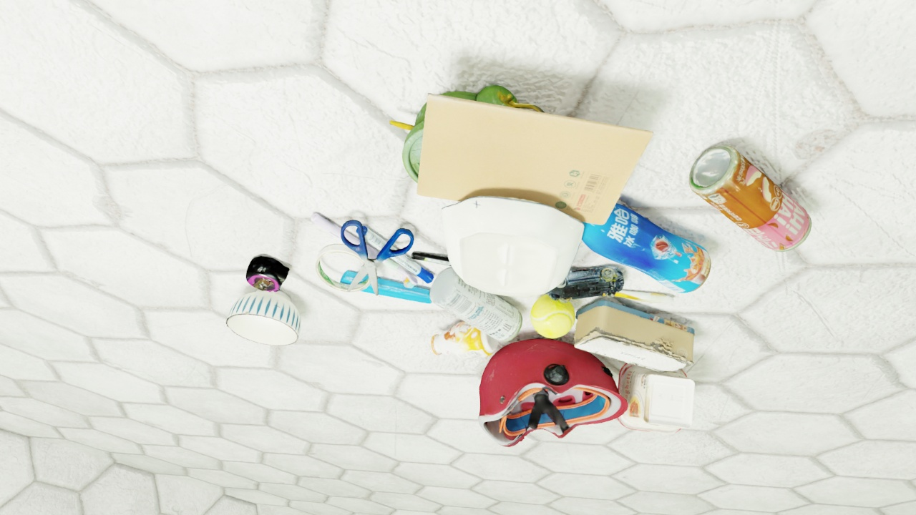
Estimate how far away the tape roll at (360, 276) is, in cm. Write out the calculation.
Edge pixels: (318, 254), (376, 289)
Actual size ~ 9.9 cm
Size in the image = sqrt((376 - 318)**2 + (289 - 254)**2) = 68 px
Focal length ~ 660 px
Depth = focal length * actual size / size in the image = 660 * 9.9 / 68 = 96.1 cm
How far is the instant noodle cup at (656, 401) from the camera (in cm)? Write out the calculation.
Edge pixels: (619, 391), (695, 391)
Actual size ~ 12.4 cm
Size in the image = 695 - 619 = 76 px
Depth = focal length * actual size / size in the image = 660 * 12.4 / 76 = 107.7 cm
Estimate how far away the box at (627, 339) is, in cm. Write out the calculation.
Edge pixels: (576, 319), (693, 352)
Actual size ~ 18.2 cm
Size in the image = sqrt((693 - 576)**2 + (352 - 319)**2) = 122 px
Depth = focal length * actual size / size in the image = 660 * 18.2 / 122 = 98.5 cm
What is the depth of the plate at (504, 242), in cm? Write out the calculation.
Edge pixels: (443, 231), (583, 231)
Actual size ~ 16.9 cm
Size in the image = 583 - 443 = 140 px
Depth = focal length * actual size / size in the image = 660 * 16.9 / 140 = 79.7 cm
